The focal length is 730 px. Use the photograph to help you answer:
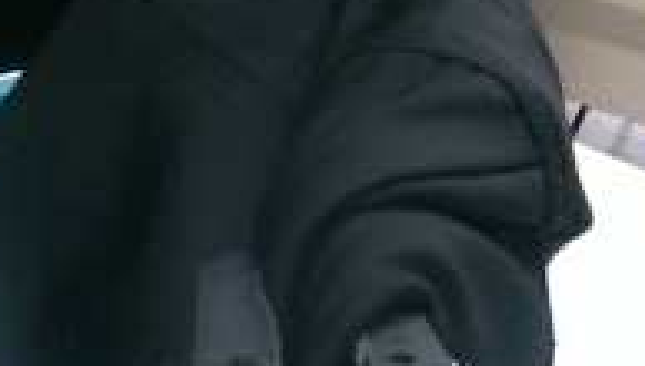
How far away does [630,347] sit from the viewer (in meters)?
0.356

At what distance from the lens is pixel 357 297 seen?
9.2 centimetres

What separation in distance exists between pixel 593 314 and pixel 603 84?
1.330 metres

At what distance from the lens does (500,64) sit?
0.117 m

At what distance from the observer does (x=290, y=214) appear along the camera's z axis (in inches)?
4.37

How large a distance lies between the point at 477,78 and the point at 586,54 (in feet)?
5.231

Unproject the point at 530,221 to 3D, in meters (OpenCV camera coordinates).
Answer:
(0.031, 0.006, 0.113)

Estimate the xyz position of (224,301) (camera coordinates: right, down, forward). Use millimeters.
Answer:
(-13, 16, 93)

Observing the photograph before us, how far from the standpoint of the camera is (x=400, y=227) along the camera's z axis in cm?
9.9

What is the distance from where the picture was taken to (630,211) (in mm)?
499

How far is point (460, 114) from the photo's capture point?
0.379ft

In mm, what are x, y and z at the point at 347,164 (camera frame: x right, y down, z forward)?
(3, -2, 110)

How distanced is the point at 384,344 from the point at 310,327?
0.038ft

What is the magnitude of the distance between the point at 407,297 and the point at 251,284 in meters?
0.022

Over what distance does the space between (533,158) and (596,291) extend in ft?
0.998

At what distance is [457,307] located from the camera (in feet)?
0.334

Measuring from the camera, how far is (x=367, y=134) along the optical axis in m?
0.114
